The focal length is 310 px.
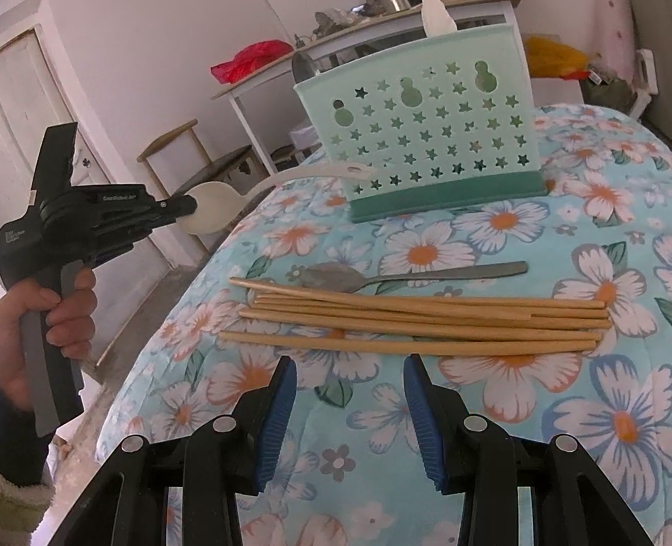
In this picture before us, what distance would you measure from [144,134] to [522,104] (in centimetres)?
168.6

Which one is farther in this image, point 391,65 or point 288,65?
point 288,65

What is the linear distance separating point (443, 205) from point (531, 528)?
22.5cm

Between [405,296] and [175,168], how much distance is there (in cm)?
166.3

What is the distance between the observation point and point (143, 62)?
1160mm

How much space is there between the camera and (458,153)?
219 mm

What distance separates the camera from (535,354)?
4.78 inches

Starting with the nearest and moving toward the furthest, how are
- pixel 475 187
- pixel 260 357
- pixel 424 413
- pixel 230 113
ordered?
1. pixel 424 413
2. pixel 260 357
3. pixel 475 187
4. pixel 230 113

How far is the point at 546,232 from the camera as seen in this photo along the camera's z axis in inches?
6.64

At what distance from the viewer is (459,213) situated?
0.715 ft

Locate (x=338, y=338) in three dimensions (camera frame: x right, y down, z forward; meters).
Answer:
(0.001, 0.038, 0.178)

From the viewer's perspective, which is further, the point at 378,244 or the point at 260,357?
the point at 378,244

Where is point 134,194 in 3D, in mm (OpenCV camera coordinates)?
(-143, -57, 184)

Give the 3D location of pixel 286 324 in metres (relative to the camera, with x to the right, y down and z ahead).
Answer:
(-0.033, 0.034, 0.205)

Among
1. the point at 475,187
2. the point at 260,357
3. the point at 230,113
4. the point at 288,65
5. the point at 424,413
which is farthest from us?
the point at 230,113

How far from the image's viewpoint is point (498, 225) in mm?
191

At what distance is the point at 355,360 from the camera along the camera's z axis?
0.17 metres

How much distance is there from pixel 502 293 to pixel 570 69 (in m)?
1.81

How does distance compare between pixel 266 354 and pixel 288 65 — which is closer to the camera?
pixel 266 354

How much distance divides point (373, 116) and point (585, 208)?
0.18m

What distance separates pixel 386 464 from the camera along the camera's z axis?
0.11 meters

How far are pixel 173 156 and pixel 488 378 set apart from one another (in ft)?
5.73

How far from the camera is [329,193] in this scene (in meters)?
0.35
